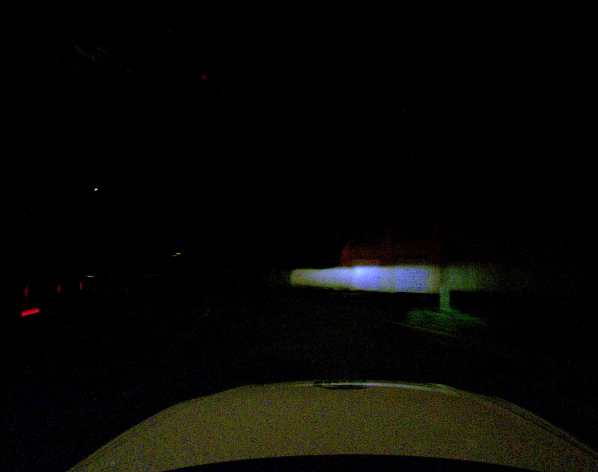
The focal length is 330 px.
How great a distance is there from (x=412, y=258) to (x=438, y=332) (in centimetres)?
1201

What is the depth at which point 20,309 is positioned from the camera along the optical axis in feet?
14.4

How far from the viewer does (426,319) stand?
7507 millimetres

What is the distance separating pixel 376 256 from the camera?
1945cm

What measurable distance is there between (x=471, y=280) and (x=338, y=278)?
8.76 meters

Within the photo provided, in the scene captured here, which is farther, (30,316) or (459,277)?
(459,277)

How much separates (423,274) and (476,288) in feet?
10.4

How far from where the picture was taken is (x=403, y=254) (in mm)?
18024

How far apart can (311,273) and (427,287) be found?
29.7 ft

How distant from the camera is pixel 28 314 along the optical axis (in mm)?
4389

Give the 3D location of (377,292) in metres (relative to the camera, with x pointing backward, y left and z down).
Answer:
(-19.69, -4.81, 3.42)

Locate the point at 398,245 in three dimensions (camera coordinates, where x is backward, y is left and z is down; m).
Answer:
(-18.31, -5.68, 0.54)

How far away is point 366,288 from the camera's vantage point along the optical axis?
66.8ft

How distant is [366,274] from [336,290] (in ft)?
7.88

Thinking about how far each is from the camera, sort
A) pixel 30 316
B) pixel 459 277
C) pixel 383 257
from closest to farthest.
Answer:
pixel 30 316 → pixel 459 277 → pixel 383 257

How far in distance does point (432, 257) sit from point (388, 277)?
9.84 ft

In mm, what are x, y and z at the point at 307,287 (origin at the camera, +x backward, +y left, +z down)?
(-24023, -648, 3754)

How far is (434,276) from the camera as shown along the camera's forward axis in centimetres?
1643

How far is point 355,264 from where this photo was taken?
21.0 m

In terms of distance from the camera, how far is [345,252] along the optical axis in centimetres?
2146

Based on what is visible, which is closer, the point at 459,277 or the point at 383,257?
the point at 459,277

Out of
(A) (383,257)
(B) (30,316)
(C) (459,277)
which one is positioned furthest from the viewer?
(A) (383,257)
